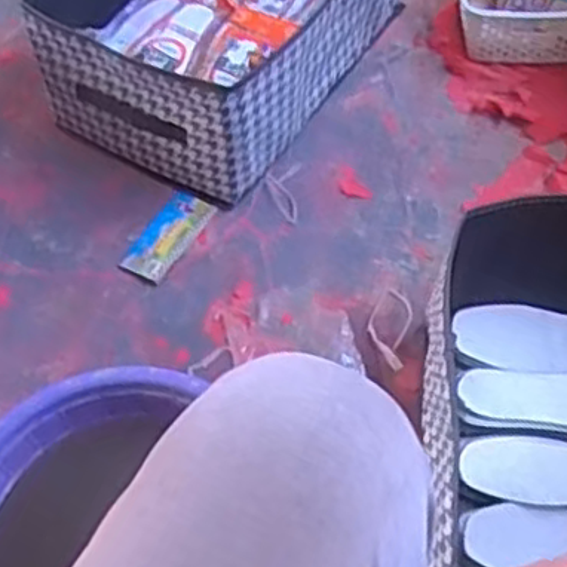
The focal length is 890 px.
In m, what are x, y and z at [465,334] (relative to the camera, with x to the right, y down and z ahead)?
(0.183, 0.051, 0.891)

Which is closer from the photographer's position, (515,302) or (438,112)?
(515,302)

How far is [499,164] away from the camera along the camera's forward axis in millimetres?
1074

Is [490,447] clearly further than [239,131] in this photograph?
No

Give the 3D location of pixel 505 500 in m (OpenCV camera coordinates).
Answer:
(0.201, 0.197, 0.807)

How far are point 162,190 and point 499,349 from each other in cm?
43.3

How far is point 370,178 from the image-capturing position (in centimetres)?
106.4

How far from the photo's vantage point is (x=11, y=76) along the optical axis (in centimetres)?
120.0

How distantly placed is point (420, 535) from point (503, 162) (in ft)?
2.437

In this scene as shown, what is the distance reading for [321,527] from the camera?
0.360 meters

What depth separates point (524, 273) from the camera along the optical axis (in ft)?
2.838

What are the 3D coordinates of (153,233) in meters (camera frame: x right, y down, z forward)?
(-0.149, -0.057, 1.019)

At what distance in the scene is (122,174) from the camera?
3.512 ft

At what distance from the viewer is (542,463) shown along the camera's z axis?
0.826m

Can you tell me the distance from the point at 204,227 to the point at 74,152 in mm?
208

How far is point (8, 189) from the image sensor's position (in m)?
1.052

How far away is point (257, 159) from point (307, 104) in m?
0.114

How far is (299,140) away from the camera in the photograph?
3.538 ft

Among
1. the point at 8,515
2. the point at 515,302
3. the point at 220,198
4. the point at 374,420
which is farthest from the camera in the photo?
the point at 220,198

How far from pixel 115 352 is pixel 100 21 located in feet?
1.455

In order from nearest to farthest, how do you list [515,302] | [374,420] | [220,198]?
1. [374,420]
2. [515,302]
3. [220,198]

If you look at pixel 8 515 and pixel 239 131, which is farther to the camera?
pixel 239 131

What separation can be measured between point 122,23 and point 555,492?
2.542 ft
